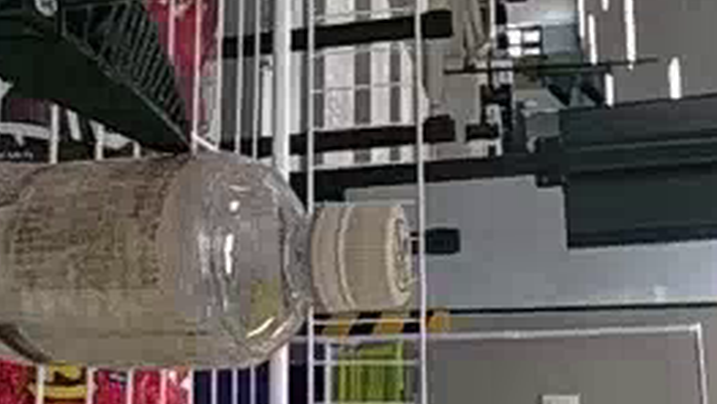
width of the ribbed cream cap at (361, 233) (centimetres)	2.8
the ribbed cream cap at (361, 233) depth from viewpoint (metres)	0.153
